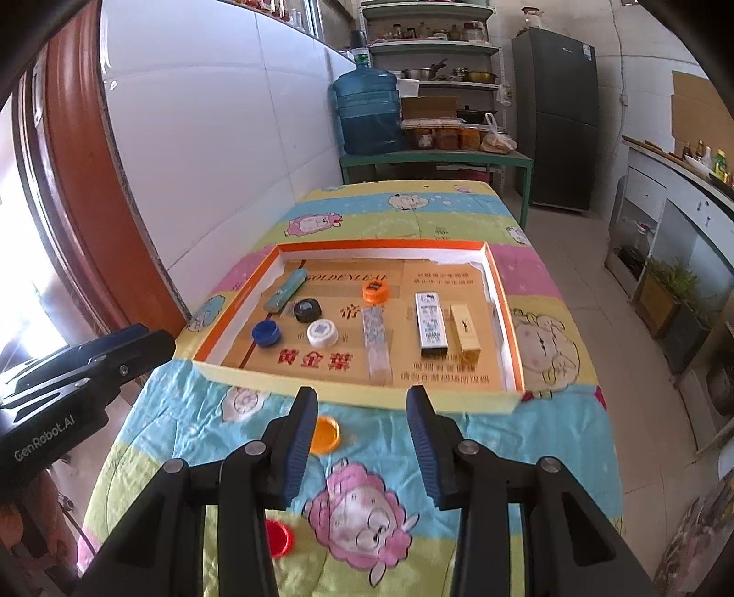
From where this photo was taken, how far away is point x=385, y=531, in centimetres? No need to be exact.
15 cm

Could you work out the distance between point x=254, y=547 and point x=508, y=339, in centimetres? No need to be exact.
24 cm

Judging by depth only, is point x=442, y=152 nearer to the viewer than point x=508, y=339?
no

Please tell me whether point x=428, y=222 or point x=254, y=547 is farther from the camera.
point x=428, y=222

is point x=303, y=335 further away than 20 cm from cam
yes

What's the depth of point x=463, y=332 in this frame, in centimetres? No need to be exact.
25 cm

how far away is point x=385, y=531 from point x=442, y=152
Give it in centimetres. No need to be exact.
120 cm

